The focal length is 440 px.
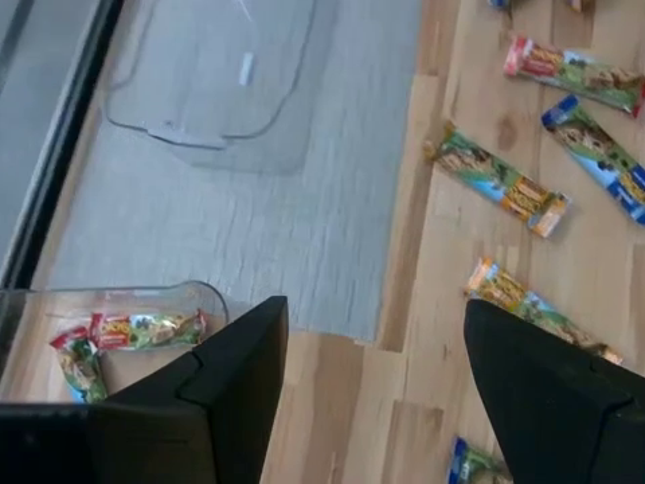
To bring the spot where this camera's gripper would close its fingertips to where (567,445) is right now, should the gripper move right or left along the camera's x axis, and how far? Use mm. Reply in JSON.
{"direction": "right", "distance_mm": 23}

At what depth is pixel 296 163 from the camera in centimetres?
45.8

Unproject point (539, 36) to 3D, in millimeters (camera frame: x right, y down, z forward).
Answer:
(224, -211, 436)

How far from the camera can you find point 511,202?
1.281ft

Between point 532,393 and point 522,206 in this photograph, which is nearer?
point 532,393

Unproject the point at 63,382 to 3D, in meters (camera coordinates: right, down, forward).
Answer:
(-0.265, 0.144, 0.455)

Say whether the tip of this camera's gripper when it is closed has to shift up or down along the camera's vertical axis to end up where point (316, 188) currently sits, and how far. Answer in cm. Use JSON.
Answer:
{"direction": "up", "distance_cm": 7.4}

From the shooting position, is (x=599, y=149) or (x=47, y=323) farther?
(x=47, y=323)

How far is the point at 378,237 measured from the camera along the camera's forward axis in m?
0.422

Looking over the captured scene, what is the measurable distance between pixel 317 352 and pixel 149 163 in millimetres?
282

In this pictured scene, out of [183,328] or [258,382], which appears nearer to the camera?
[258,382]

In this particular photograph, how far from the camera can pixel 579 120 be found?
0.395 meters

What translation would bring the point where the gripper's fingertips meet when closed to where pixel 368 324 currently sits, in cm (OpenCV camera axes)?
(2.8, 5.7, 29.7)

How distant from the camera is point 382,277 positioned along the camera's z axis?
0.413m

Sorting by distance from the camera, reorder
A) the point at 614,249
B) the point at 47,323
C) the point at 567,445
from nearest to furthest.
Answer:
the point at 567,445, the point at 614,249, the point at 47,323

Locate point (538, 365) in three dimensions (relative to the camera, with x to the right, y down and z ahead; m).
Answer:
(0.037, 0.021, 0.073)

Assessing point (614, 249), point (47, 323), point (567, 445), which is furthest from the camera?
point (47, 323)

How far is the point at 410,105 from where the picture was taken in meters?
0.447

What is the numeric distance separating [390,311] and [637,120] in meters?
0.297

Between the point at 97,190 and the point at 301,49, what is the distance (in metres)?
0.279

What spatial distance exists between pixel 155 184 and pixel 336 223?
209mm

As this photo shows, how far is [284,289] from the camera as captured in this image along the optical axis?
1.412 ft

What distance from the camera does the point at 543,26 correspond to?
1.436 feet

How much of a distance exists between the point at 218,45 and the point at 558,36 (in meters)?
0.372

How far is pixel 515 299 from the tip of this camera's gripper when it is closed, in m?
0.302

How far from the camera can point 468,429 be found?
1.205 feet

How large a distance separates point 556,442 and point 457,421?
336mm
